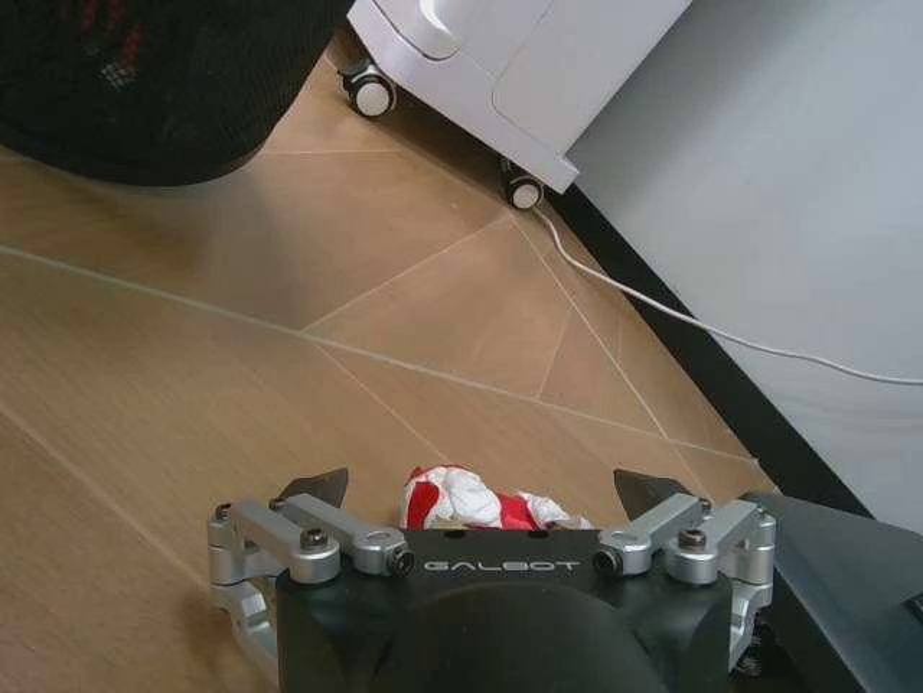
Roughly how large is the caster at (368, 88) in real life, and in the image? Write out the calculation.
Physical size ≈ 5.3 cm
Edges: (349, 98), (390, 79)
Size in the image = √((390 - 349)² + (98 - 79)²) = 45 px
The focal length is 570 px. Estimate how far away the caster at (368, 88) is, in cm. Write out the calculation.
Distance from the camera = focal length × physical size / size in the image = 570 × 5.3 / 45 = 67.1 cm
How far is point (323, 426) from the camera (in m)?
0.265
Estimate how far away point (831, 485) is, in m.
0.641
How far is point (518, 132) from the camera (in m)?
0.747
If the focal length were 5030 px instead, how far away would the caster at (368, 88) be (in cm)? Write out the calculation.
Distance from the camera = focal length × physical size / size in the image = 5030 × 5.3 / 45 = 592.4 cm
